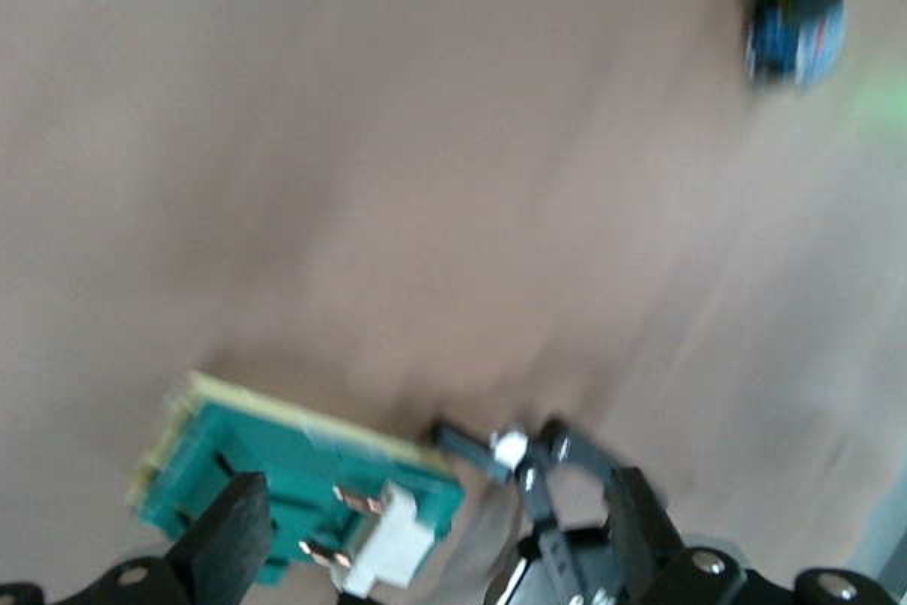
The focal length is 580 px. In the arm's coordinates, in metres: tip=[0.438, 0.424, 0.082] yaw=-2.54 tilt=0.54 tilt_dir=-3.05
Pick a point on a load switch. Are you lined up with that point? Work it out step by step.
Load switch: at (333, 464)
Going straight down, the gripper lands at: (352, 350)
Error right in the picture ≈ -0.018 m
Error up in the picture ≈ -0.026 m
Picture right, in the arm's axes = (cos(yaw), sin(yaw)) = (cos(-2.54), sin(-2.54)) = (-0.824, -0.566)
Picture up, in the arm's axes = (-sin(yaw), cos(yaw)) = (0.566, -0.824)
Move = error right · picture right + error up · picture up = -0.018 · (-0.824, -0.566) + (-0.026) · (0.566, -0.824) = (0.000, 0.032) m
Target = tip + move = (0.438, 0.424) + (0.000, 0.032) = (0.438, 0.456) m
Length of the move = √(0.000² + 0.032²) = 0.032 m
Lined up (within 0.02 m)? 0.032 ≥ 0.02, so no
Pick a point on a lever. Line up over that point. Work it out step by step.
Lever: at (390, 548)
Going straight down, the gripper lands at: (352, 350)
Error right in the picture ≈ -0.004 m
Error up in the picture ≈ -0.065 m
Picture right, in the arm's axes = (cos(yaw), sin(yaw)) = (cos(-2.54), sin(-2.54)) = (-0.824, -0.566)
Picture up, in the arm's axes = (-sin(yaw), cos(yaw)) = (0.566, -0.824)
Move = error right · picture right + error up · picture up = -0.004 · (-0.824, -0.566) + (-0.065) · (0.566, -0.824) = (-0.033, 0.056) m
Target = tip + move = (0.438, 0.424) + (-0.033, 0.056) = (0.405, 0.480) m
Length of the move = √((-0.033)² + 0.056²) = 0.065 m
Already lined up (within 0.02 m)? 0.065 ≥ 0.02, so no
